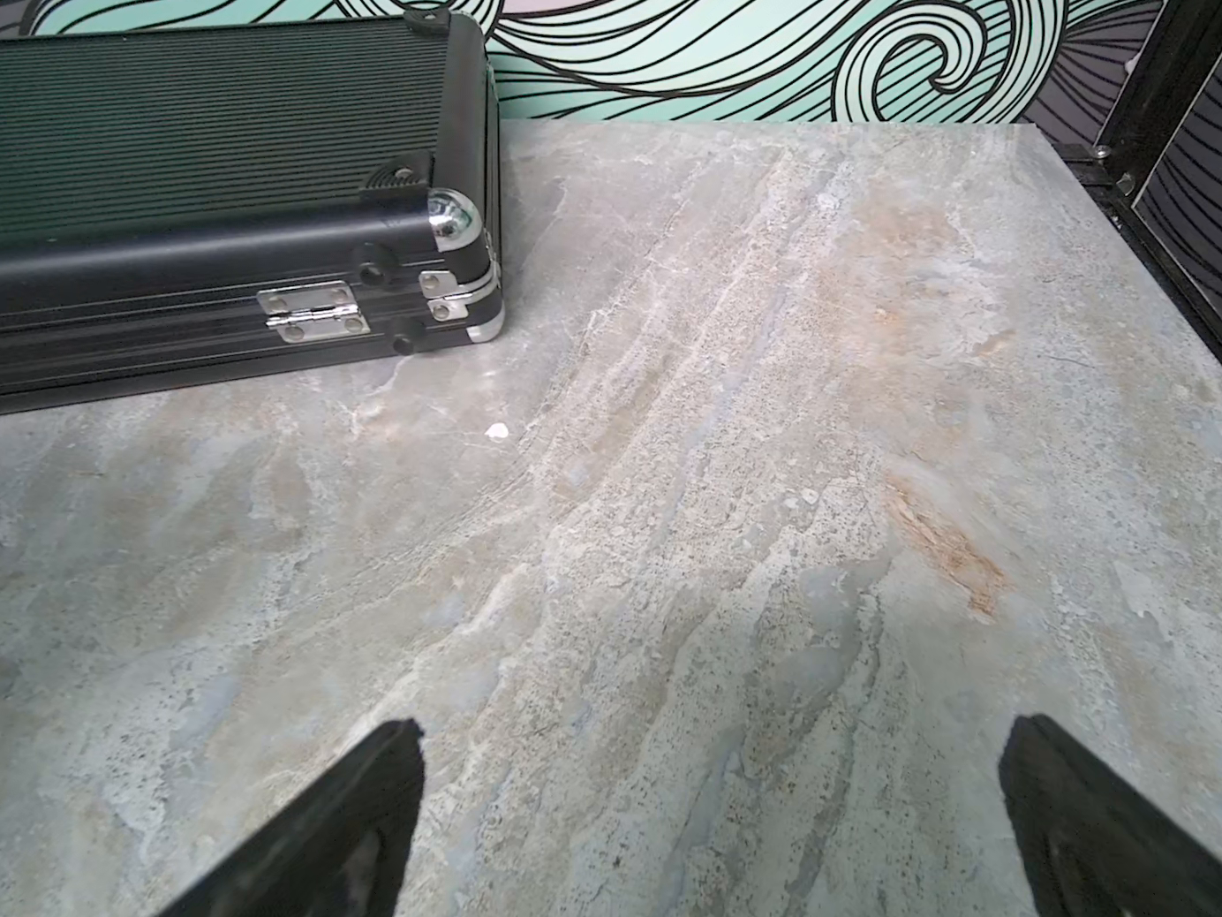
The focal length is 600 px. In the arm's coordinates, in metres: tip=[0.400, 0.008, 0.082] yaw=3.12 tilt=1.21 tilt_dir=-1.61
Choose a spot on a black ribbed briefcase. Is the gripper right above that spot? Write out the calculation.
Black ribbed briefcase: at (140, 190)
Going straight down, the gripper lands at: (688, 845)
Offset right in the image ≈ -0.210 m
Offset up in the image ≈ 0.176 m
Image right, in the arm's axes = (cos(yaw), sin(yaw)) = (cos(3.12), sin(3.12)) = (-1.000, 0.022)
Image up, in the arm's axes = (-sin(yaw), cos(yaw)) = (-0.022, -1.000)
Move = offset right × image right + offset up × image up = -0.210 × (-1.000, 0.022) + 0.176 × (-0.022, -1.000) = (0.206, -0.181) m
Goal = tip + move = (0.400, 0.008) + (0.206, -0.181) = (0.606, -0.173) m
Length of the move = √(0.206² + (-0.181)²) = 0.274 m
Lined up (within 0.02 m)? 0.274 ≥ 0.02, so no
